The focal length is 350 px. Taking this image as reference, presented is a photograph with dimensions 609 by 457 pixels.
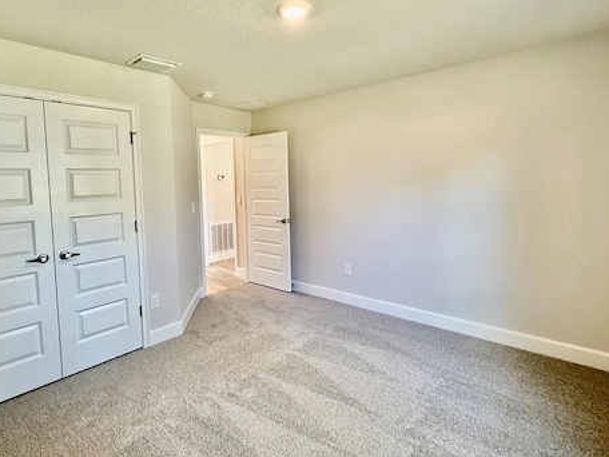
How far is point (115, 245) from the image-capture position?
2841 millimetres

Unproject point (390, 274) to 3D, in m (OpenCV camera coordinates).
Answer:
(0.90, 0.47, 3.86)

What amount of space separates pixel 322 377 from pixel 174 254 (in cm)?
174

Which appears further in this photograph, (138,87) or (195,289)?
(195,289)

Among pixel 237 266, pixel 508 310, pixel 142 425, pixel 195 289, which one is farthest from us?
pixel 237 266

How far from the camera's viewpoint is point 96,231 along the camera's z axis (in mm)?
2713

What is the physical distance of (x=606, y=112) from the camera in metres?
2.57

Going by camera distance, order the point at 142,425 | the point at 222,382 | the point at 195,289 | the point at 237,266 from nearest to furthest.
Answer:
the point at 142,425 < the point at 222,382 < the point at 195,289 < the point at 237,266

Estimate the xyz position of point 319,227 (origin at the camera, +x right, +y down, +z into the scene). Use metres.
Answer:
(0.17, -0.02, 4.39)

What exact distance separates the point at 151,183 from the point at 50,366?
1.58 m

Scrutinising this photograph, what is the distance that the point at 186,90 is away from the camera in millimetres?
3542

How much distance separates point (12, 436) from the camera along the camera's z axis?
204 centimetres

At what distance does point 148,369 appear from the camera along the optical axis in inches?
109

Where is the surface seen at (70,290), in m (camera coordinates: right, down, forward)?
(-1.79, 0.47, 2.61)

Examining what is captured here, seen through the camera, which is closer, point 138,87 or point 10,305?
point 10,305

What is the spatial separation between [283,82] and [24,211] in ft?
8.07

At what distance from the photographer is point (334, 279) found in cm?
435

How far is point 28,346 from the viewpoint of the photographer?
2.43 metres

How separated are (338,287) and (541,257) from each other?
208cm

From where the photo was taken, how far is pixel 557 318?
2.96 metres

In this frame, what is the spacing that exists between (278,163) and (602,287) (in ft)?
10.8

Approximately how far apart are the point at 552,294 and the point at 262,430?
2.44m
